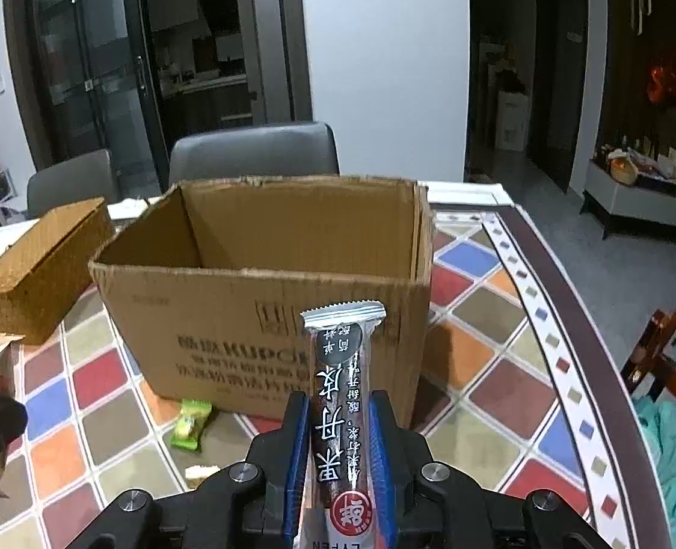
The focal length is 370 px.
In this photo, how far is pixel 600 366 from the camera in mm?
296

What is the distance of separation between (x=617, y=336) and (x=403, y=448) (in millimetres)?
1677

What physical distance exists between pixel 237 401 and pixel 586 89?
2757mm

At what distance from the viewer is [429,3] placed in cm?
103.1

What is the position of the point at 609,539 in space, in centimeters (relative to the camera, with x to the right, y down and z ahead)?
(20.2, 18.9, 16.2)

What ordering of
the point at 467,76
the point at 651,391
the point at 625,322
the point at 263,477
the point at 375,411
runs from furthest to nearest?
1. the point at 625,322
2. the point at 467,76
3. the point at 651,391
4. the point at 375,411
5. the point at 263,477

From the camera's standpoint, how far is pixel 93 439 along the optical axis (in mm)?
267

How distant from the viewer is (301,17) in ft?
3.614

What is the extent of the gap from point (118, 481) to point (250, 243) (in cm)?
25.5

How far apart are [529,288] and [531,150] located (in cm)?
326.9

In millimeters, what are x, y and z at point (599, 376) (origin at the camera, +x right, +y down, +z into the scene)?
(256, 94, 287)

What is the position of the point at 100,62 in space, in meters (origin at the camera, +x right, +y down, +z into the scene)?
(-1.117, -1.037, 1.284)

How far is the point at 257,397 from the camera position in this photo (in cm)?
26.4

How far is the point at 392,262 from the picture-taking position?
339mm

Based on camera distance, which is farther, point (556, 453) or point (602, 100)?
point (602, 100)

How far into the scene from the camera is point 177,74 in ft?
10.583

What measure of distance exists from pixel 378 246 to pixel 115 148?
180.0 cm

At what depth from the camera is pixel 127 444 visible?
10.46 inches

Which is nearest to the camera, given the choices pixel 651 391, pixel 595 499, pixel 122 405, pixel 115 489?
pixel 595 499

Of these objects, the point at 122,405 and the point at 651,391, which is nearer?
the point at 122,405

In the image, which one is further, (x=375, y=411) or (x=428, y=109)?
(x=428, y=109)

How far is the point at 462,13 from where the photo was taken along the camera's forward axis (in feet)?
3.397

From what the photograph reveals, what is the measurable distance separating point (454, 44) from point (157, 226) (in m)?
1.273
